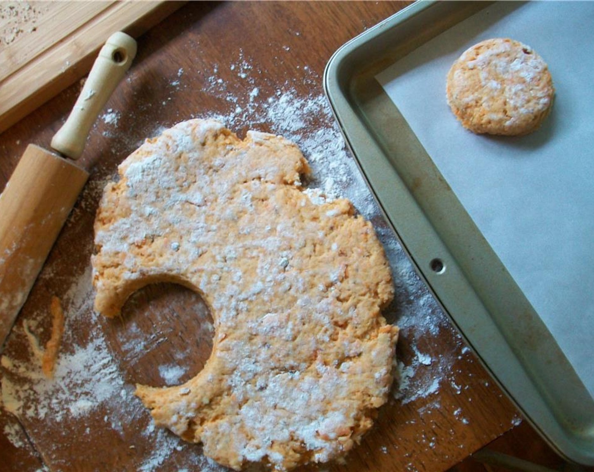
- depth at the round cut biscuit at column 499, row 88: 52 centimetres.
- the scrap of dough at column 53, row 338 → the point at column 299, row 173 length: 20 centimetres.
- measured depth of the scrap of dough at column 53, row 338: 54 centimetres.
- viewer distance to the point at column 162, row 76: 56 centimetres.
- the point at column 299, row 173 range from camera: 53 centimetres.
